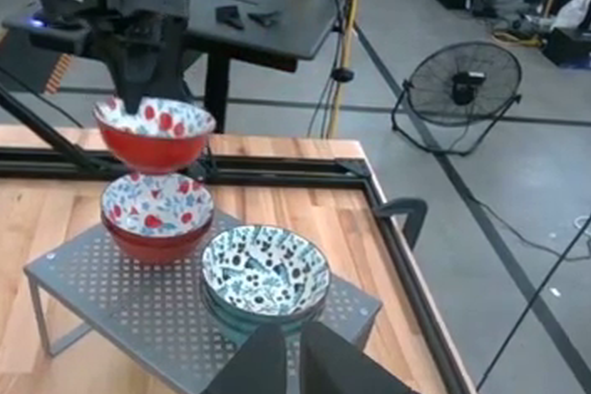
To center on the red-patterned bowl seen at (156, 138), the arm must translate left.
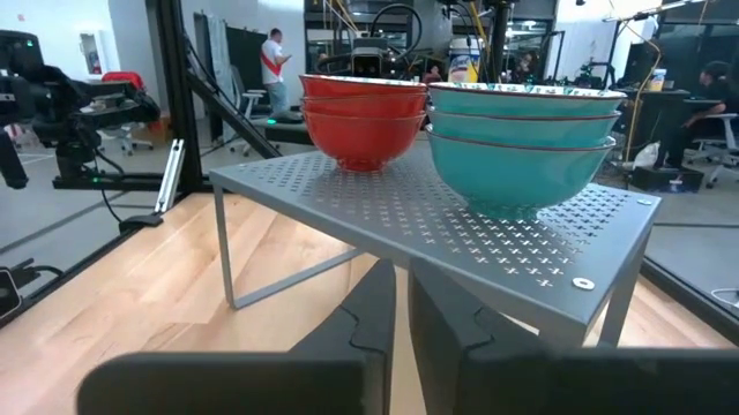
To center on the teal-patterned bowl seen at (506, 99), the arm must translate right.
